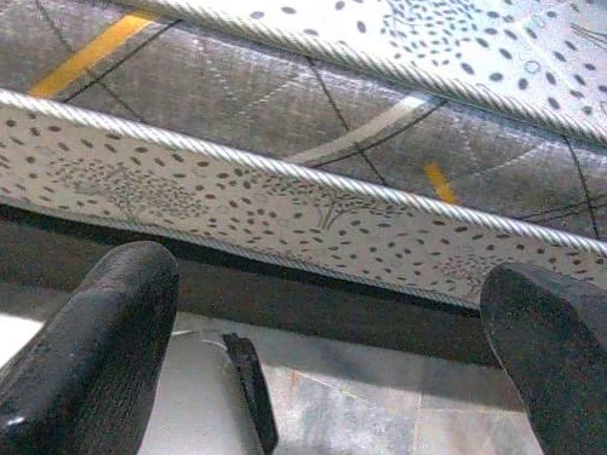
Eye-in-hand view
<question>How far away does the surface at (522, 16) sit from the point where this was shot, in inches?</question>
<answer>11.8 inches</answer>
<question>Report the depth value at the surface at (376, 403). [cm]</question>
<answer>60.3 centimetres</answer>
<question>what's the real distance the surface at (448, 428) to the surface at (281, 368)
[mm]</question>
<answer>223 millimetres</answer>
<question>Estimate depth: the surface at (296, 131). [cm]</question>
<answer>26.9 centimetres</answer>
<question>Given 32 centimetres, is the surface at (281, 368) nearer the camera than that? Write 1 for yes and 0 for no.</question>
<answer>0</answer>
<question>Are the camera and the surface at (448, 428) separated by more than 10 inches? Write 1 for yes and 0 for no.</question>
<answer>1</answer>
